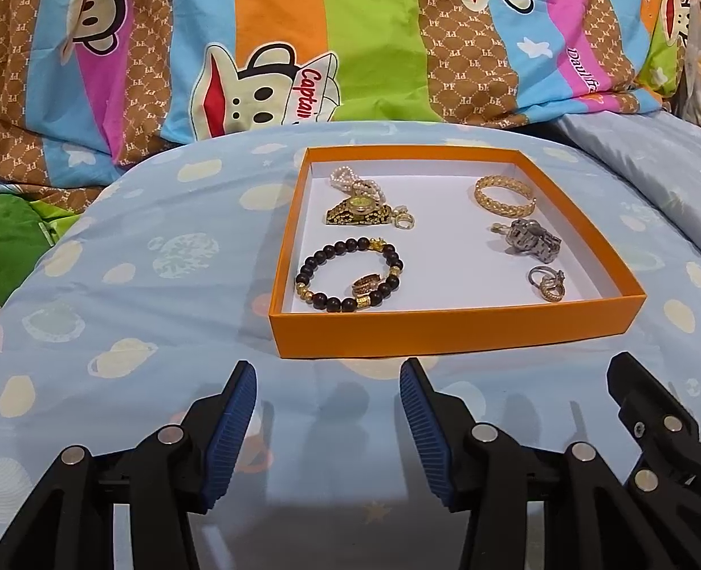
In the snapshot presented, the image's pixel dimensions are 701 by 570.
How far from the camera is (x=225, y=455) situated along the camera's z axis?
78mm

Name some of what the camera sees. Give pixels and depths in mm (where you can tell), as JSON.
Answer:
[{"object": "silver watch", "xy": [529, 241], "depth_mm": 215}, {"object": "bright striped cartoon-monkey quilt", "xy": [326, 19], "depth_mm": 399}, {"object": "gold bangle", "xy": [503, 193]}, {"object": "dark bead bracelet", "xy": [349, 275]}, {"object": "orange tray", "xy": [457, 330], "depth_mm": 152}]

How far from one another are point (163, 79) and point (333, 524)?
1.941 ft

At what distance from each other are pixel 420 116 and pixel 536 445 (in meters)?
0.420

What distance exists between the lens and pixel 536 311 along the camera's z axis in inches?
5.73

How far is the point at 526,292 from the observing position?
19.6 cm

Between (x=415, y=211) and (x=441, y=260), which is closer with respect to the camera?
(x=441, y=260)

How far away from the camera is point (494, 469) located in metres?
0.064

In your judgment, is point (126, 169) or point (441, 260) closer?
point (441, 260)

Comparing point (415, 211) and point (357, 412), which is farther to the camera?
point (415, 211)

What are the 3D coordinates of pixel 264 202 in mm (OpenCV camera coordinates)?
(-71, -68, 279)

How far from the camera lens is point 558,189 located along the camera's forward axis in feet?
0.770

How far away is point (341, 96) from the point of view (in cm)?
44.2

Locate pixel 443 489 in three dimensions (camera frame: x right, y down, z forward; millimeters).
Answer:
(22, 47, 70)

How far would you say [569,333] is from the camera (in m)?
0.158

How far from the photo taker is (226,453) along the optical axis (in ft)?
0.258

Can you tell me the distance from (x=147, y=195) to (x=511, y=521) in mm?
372

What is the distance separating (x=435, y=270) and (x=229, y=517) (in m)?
0.175
